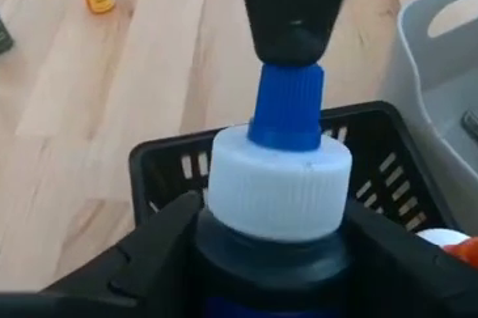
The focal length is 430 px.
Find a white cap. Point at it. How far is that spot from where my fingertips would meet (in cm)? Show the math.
Where the fingertips would meet: pixel (272, 210), depth ≈ 10.9 cm
White cap: pixel (276, 189), depth ≈ 7.2 cm
Forward = object depth − fingertip depth = 7.2 − 10.9 = -3.7 cm
Right of the fingertips ≈ -0.3 cm
Down from the fingertips ≈ -1.0 cm
Distance = √(forward² + right² + down²) = √((-3.7)² + (-0.3)² + (-1.0)²) = 3.8 cm
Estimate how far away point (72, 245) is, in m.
0.202
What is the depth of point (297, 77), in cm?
7.5
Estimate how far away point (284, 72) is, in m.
0.075
